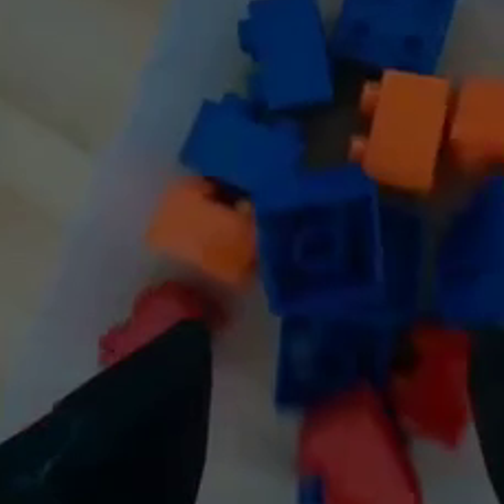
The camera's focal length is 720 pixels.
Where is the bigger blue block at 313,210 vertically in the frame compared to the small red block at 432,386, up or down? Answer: up
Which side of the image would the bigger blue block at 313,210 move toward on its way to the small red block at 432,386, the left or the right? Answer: right
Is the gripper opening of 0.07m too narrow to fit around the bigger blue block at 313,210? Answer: no
